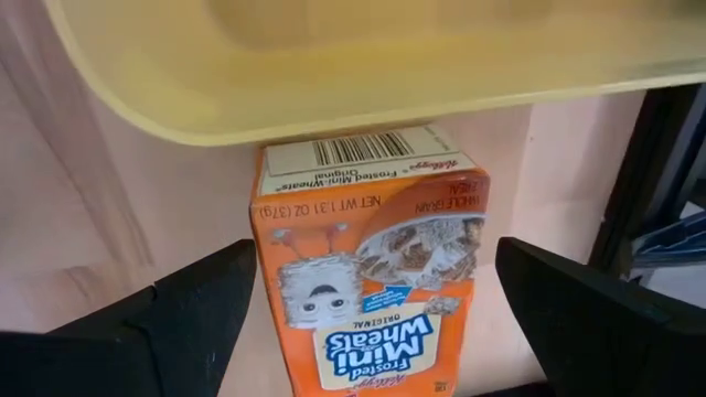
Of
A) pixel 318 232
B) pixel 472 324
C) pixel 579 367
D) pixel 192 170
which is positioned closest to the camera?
pixel 579 367

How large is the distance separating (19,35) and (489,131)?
0.537ft

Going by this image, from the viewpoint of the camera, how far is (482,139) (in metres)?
0.150

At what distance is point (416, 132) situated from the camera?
5.20 inches

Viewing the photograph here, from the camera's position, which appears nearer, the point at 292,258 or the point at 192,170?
the point at 292,258

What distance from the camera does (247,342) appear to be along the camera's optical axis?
18.0 cm

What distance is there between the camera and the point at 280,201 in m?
0.105

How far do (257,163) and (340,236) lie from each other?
4.2 cm

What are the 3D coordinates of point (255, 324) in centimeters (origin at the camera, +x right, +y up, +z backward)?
(-4.7, -6.3, -17.6)

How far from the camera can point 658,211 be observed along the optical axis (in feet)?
0.531

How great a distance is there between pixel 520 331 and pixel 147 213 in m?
0.210

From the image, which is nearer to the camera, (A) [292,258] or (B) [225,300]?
(B) [225,300]

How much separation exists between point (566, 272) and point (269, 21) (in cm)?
11.2

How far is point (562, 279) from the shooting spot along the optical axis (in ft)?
0.261

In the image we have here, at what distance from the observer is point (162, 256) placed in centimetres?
15.0

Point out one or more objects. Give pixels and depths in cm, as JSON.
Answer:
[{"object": "yellow bin", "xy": [330, 66], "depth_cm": 12.5}]

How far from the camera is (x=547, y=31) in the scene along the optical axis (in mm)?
133

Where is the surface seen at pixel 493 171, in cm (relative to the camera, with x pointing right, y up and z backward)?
(6.3, 1.1, -15.9)
